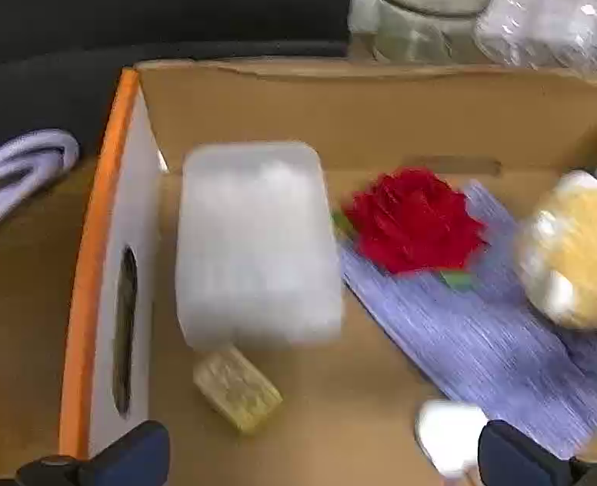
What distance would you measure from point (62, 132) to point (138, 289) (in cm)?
10.2

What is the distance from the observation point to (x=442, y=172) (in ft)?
0.989

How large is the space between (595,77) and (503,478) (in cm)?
22.7

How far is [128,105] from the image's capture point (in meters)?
0.226

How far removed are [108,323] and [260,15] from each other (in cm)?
15.9

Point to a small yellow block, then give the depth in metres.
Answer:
(238,389), 0.217 metres

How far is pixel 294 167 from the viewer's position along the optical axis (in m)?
0.247

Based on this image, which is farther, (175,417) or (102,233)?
(175,417)

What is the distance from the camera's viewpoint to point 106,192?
0.646 feet

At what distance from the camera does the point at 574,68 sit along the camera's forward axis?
1.238ft

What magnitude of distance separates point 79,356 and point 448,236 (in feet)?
0.518

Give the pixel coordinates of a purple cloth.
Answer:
[498, 343]

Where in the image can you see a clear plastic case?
(256, 246)

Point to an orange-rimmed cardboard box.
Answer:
(96, 250)

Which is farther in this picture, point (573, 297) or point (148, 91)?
point (148, 91)

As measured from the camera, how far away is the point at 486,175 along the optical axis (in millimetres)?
302

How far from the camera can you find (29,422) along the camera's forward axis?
0.216 metres

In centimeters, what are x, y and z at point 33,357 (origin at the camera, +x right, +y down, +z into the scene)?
(-11.9, 4.9, 23.4)

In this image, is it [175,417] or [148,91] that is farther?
[148,91]

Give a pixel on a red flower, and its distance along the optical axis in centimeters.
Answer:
[418, 219], 24.1 centimeters

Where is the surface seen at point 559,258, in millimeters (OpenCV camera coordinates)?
(96, 5, 197)

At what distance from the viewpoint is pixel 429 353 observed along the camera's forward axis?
0.757ft
